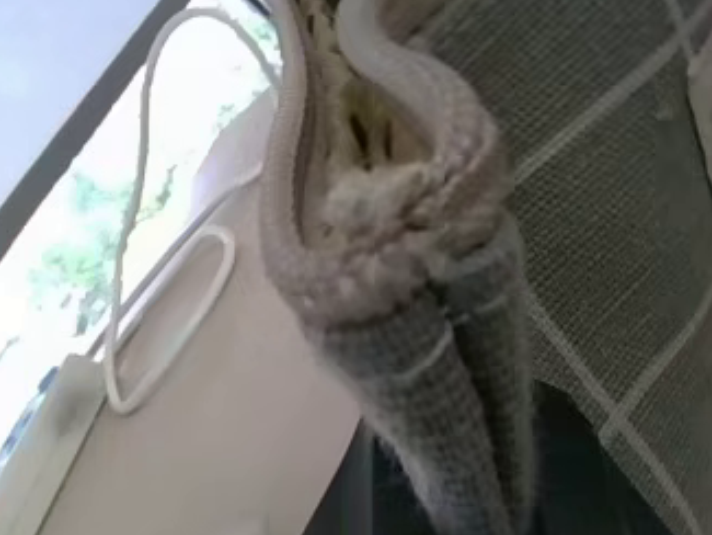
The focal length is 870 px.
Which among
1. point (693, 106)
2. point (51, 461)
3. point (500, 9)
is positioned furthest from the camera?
point (51, 461)

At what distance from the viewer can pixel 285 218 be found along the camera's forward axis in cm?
6.8

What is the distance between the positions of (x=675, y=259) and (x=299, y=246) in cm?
6.8

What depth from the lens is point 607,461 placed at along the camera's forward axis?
70mm

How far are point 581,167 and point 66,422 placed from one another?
1.535 ft

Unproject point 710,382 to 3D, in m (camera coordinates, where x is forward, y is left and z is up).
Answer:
(0.119, -0.050, -0.016)

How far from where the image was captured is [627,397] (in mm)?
103

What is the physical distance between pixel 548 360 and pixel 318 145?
0.04 metres

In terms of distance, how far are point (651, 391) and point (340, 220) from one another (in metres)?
0.06

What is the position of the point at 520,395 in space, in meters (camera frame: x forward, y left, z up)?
(0.062, -0.012, -0.009)

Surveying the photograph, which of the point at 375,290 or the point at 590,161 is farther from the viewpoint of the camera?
the point at 590,161

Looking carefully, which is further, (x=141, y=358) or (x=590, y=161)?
(x=141, y=358)

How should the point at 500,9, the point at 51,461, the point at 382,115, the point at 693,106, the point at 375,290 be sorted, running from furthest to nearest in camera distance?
the point at 51,461 > the point at 693,106 > the point at 500,9 > the point at 382,115 > the point at 375,290

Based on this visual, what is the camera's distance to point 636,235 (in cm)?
10.9

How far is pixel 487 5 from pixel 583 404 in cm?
4.6

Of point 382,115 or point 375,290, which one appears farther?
point 382,115

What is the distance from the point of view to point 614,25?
0.11 m

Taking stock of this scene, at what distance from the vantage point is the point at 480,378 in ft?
0.20

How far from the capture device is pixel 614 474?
6.9cm

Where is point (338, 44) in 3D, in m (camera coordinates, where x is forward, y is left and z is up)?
(0.088, 0.002, 0.022)

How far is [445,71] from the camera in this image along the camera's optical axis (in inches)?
2.88

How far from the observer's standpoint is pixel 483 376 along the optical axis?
6.0cm
